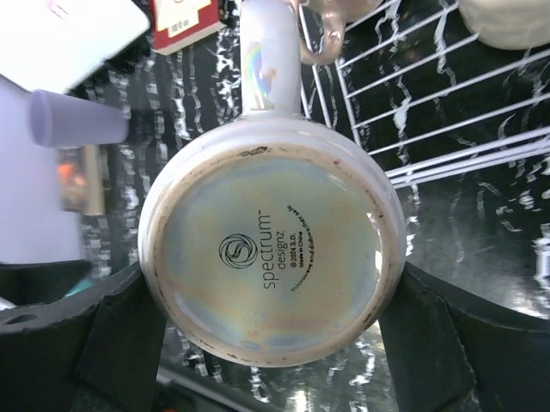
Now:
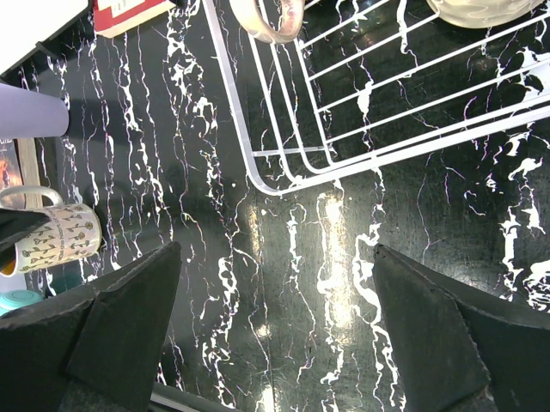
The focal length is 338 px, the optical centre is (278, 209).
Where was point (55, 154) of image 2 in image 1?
[114, 159]
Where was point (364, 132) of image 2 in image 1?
[399, 148]
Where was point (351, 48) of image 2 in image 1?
[389, 68]
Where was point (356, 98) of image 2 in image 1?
[392, 115]
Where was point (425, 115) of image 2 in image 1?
[461, 133]
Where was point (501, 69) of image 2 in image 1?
[539, 88]
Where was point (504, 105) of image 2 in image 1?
[543, 124]
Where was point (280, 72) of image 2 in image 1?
[320, 89]
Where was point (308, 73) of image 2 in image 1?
[346, 90]
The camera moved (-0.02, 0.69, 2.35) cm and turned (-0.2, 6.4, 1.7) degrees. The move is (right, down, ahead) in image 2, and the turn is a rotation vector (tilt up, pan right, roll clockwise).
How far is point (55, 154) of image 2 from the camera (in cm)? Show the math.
Match in image 1: (114, 159)
Lens distortion: small
Corrected for the turn = (114, 159) rotated by (0.2, -6.4, -1.7) degrees = (63, 160)
Shift in x = 63 − 55 = 8 px, too small to triangulate
Estimated depth ≈ 56.3 cm
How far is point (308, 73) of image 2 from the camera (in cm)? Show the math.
Match in image 1: (346, 90)
Lens distortion: small
Corrected for the turn = (346, 90) rotated by (0.2, -6.4, -1.7) degrees = (304, 89)
Shift in y = 89 − 73 = 16 px
Pixels from centre = 89 − 209 = -120 px
Depth = (focal length × move down − pixels from centre × move ahead) ÷ shift = (338 × 0.69 − (-120) × 2.35) ÷ 16 = (233.22 − (-282)) ÷ 16 = 515.22 ÷ 16 = 32.2 cm
